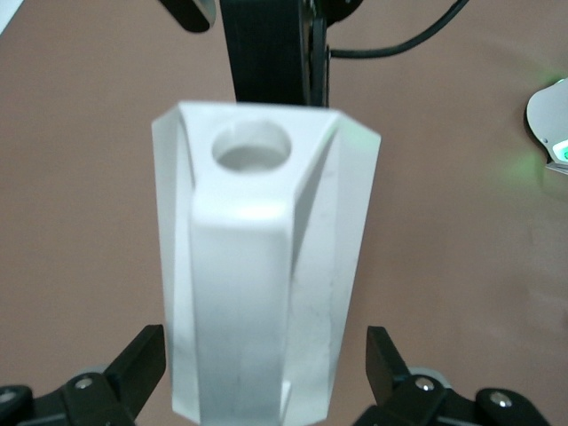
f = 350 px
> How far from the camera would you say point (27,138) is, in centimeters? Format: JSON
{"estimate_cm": 52.2}
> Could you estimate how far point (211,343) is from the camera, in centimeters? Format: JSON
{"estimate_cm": 11.3}
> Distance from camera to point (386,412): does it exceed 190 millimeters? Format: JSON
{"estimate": false}
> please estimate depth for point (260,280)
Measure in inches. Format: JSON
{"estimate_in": 4.0}
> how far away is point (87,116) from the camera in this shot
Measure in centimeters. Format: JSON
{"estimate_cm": 54.4}
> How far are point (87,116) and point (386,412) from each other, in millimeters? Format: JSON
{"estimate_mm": 609}
